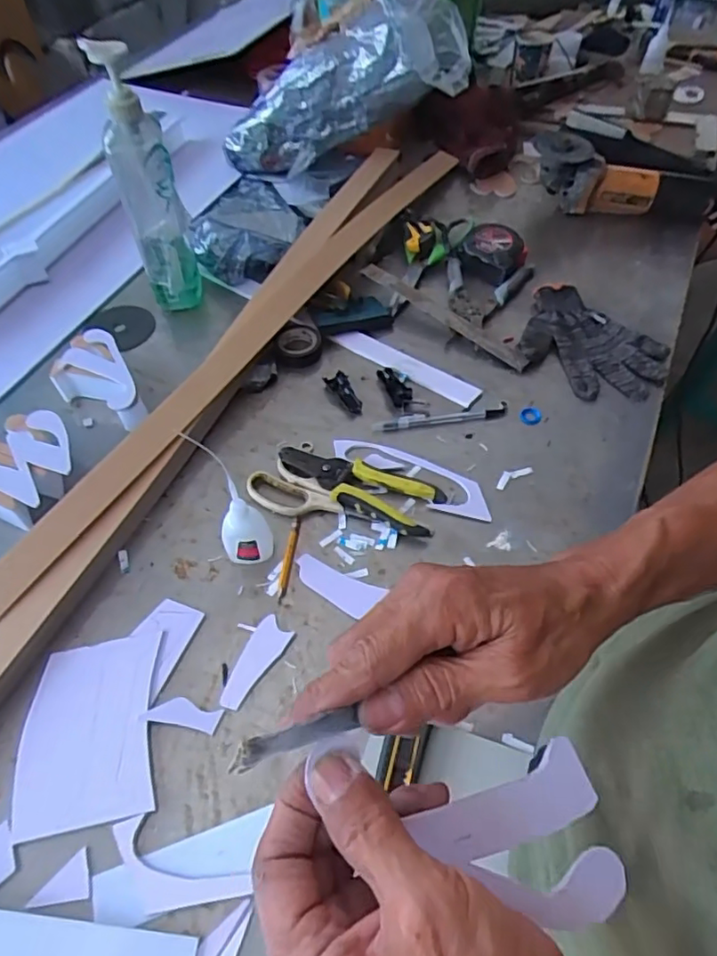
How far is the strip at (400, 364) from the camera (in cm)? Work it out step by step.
Edge pixels: (341, 333), (476, 401)
Physical span ≈ 18.3 cm
Span in the image = sqrt((476 - 341)^2 + (401 - 333)^2) = 151 px
Focal length ≈ 590 px
Distance = focal length * physical span / span in the image = 590 * 18.3 / 151 = 71.5 cm
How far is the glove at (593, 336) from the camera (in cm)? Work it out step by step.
Edge pixels: (534, 299), (664, 382)
Physical span ≈ 19.2 cm
Span in the image = sqrt((664 - 534)^2 + (382 - 299)^2) = 154 px
Distance = focal length * physical span / span in the image = 590 * 19.2 / 154 = 73.6 cm
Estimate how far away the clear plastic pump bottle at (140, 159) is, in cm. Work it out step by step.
Edge pixels: (102, 40), (186, 309)
Physical span ≈ 32.0 cm
Span in the image = sqrt((186 - 102)^2 + (309 - 40)^2) = 282 px
Distance = focal length * physical span / span in the image = 590 * 32.0 / 282 = 67.0 cm
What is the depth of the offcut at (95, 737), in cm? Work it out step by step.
Edge pixels: (160, 632), (13, 842)
Physical span ≈ 20.4 cm
Span in the image = sqrt((160 - 13)^2 + (842 - 632)^2) = 256 px
Distance = focal length * physical span / span in the image = 590 * 20.4 / 256 = 47.0 cm
